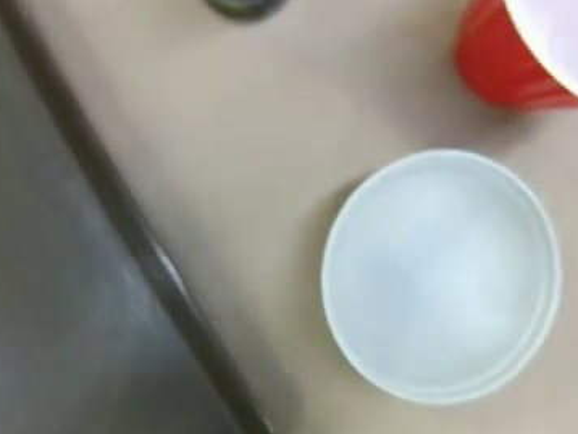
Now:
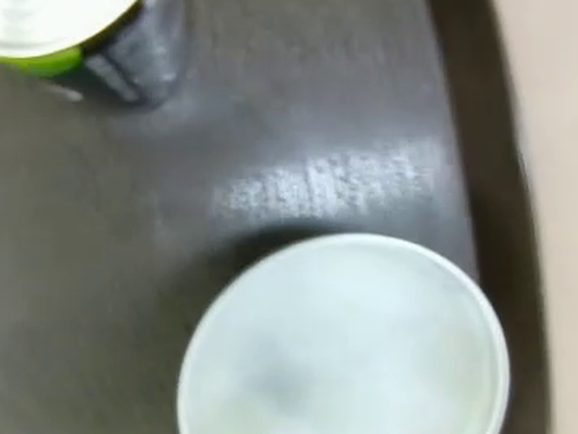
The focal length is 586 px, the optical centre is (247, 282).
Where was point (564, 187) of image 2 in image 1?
[193, 134]
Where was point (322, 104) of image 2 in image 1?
out of view
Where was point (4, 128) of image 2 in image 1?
out of view
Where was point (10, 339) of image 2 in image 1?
out of view
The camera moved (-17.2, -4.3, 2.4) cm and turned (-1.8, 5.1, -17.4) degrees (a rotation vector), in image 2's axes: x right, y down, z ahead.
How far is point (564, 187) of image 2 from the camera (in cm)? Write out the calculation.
Match in image 1: (193, 134)
Lens distortion: too large to triangulate
Depth: about 24.2 cm
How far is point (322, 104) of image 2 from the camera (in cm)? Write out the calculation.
Match in image 1: out of view, so can't triangulate
Depth: about 21.8 cm
